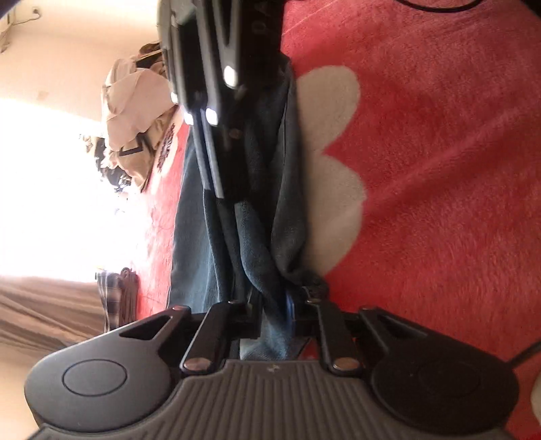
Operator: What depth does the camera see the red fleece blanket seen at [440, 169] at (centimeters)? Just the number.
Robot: 10.4
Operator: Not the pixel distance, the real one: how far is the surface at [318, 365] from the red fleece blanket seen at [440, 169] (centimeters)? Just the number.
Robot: 10.6
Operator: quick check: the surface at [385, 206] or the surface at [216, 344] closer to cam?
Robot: surface at [216, 344]
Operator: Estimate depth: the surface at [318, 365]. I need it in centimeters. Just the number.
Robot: 6.1
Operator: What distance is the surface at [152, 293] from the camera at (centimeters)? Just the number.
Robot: 42.2
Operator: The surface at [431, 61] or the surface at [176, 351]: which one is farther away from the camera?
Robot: surface at [431, 61]
